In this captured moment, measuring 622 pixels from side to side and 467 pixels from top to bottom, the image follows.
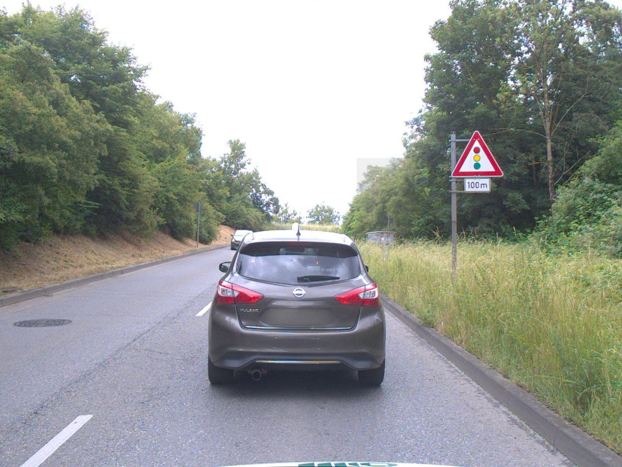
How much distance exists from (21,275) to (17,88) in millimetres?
4577

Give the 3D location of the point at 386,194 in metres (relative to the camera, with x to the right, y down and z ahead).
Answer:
(2.69, -1.32, 22.26)

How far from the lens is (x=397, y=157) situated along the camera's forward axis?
48074mm

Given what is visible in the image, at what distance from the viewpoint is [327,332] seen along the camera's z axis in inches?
228

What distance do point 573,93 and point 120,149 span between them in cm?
2068

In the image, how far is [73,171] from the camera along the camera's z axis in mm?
16210

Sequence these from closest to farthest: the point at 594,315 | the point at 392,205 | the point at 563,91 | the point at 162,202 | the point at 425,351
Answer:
the point at 594,315, the point at 425,351, the point at 392,205, the point at 563,91, the point at 162,202

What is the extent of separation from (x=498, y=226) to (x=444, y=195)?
8429 mm

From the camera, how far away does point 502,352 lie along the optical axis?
6703 millimetres

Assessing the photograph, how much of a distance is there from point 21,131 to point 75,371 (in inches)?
369

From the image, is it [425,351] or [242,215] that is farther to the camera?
[242,215]

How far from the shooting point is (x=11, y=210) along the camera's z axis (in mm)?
14410

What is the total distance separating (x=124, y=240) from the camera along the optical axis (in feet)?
97.9

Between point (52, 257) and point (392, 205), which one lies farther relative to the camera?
point (392, 205)

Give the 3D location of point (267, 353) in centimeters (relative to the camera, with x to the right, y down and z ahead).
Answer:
(-39, 103, 567)

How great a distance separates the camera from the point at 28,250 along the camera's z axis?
18.7m

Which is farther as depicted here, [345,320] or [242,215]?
[242,215]

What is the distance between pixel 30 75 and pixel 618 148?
18.7 m

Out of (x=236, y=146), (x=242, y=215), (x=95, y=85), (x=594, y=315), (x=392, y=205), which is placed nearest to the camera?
(x=594, y=315)

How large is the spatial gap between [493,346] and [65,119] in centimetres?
1322

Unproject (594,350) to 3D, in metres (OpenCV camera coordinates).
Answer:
(2.03, 0.80, 4.48)

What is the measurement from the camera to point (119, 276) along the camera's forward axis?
19.0 metres

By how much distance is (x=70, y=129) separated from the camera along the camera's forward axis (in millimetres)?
16914
